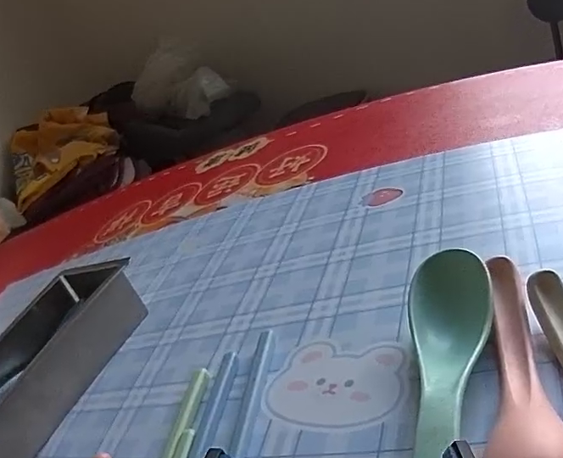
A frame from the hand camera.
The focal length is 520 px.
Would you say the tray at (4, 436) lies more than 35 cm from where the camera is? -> No.
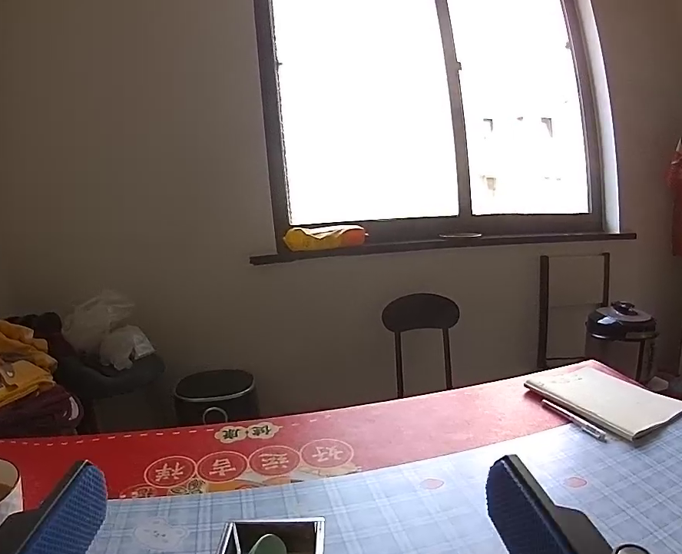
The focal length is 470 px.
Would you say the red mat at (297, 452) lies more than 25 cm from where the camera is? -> Yes.
